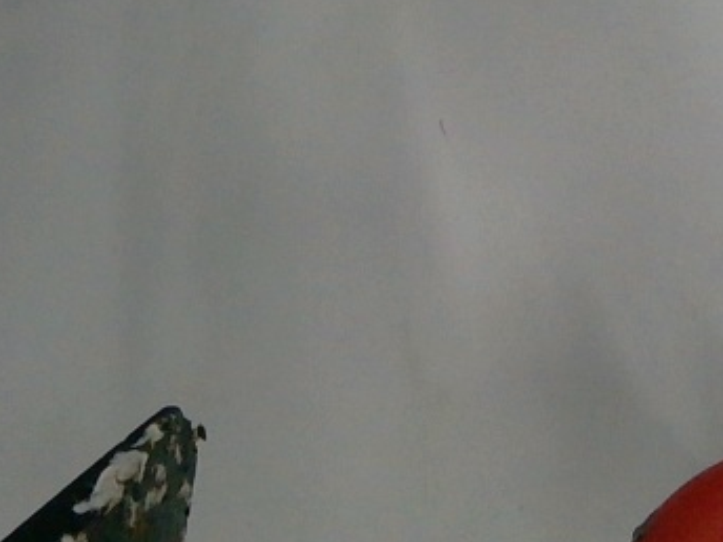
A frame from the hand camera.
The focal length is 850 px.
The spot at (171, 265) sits 19.0 centimetres from the camera.
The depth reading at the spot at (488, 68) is 18.5 centimetres.
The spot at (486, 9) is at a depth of 19.3 centimetres.
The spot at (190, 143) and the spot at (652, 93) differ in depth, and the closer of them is the spot at (652, 93).
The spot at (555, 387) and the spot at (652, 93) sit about 6.6 centimetres from each other.
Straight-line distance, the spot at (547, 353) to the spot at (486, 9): 8.8 centimetres.
